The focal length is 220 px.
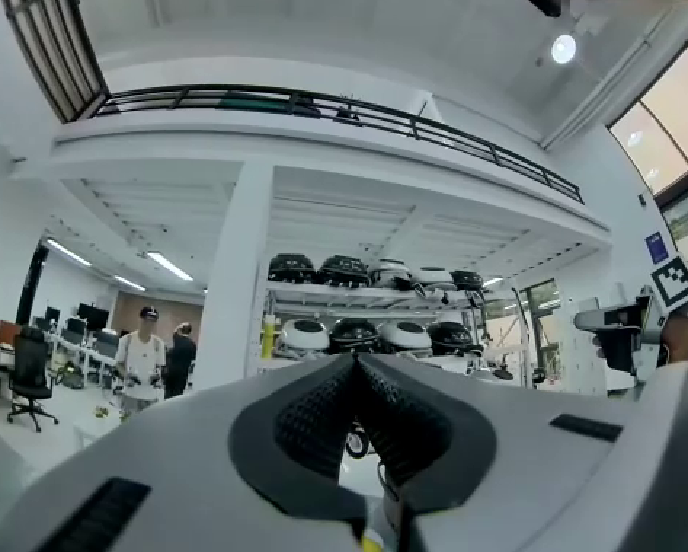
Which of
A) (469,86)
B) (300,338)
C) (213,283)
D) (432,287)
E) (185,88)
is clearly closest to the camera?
(213,283)

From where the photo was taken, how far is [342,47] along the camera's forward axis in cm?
226.5

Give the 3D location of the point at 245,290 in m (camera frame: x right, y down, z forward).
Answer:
(-0.514, 0.082, 1.103)

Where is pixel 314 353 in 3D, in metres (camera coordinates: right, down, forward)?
(-0.160, 0.426, 1.194)

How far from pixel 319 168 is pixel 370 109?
140.0 centimetres

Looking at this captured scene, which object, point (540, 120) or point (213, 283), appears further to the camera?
point (540, 120)

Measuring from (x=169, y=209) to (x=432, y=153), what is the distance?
2.983 m

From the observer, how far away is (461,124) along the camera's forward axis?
287.8cm

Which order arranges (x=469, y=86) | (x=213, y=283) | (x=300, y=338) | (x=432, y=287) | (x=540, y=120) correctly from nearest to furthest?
(x=213, y=283) → (x=300, y=338) → (x=432, y=287) → (x=469, y=86) → (x=540, y=120)

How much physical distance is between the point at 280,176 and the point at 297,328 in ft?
3.467

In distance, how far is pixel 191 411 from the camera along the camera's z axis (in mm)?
70

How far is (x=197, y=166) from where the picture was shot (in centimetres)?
135.1

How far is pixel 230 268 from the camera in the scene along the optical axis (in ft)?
3.634

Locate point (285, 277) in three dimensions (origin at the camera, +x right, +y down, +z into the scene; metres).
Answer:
(-0.335, 0.011, 1.255)

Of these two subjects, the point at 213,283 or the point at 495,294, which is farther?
the point at 495,294

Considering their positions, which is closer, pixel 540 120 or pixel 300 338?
pixel 300 338

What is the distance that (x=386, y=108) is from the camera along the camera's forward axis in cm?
213.0

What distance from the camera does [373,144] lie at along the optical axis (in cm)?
150.4

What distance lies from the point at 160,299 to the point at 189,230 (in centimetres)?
442.1

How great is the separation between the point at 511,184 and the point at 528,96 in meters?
3.273

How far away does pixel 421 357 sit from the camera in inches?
51.67

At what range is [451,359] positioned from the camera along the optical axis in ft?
4.311

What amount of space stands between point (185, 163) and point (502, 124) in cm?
535.7
